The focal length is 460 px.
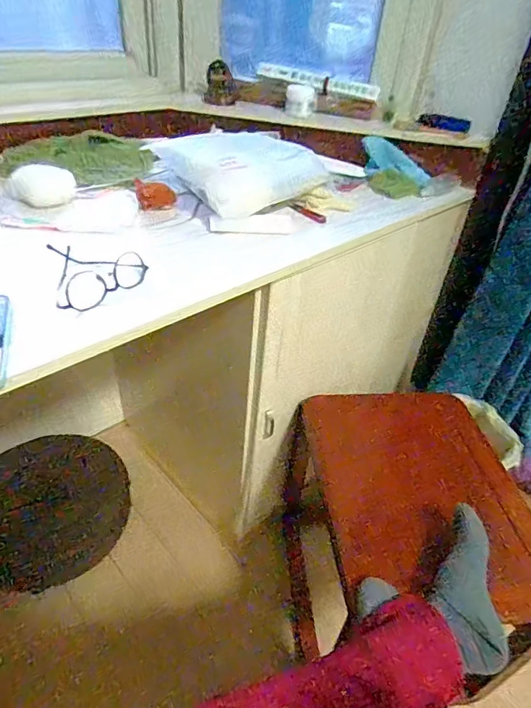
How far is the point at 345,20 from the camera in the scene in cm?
107.8

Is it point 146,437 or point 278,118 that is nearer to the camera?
point 278,118

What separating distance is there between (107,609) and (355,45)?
1508 mm

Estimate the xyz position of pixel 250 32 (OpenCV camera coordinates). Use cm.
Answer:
(-4.1, -86.6, 122.6)

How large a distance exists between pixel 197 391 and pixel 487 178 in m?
0.97

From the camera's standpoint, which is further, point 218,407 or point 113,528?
point 218,407

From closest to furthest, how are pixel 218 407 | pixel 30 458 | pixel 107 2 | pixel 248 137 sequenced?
pixel 248 137 → pixel 107 2 → pixel 30 458 → pixel 218 407

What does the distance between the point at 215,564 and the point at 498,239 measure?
1.14 metres

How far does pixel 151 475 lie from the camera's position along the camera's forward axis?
1456 mm

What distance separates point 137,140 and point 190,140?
26.9 cm

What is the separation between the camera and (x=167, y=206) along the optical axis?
0.82m

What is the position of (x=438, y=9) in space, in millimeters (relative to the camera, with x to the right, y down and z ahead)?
(370, -736, 972)

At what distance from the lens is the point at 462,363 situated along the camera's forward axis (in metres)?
1.30

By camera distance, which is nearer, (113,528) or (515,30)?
(515,30)

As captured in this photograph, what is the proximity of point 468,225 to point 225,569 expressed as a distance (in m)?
1.12

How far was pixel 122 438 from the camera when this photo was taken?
4.745 feet

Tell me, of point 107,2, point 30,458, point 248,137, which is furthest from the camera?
point 30,458

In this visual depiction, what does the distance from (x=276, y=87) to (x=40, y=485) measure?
1.16 m

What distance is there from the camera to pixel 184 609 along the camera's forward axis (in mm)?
1211

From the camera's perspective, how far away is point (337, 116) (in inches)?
42.26

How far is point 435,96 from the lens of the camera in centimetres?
107.4

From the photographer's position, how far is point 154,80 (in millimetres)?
1126

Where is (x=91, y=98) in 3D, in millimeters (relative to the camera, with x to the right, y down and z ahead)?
(-404, -592, 1057)
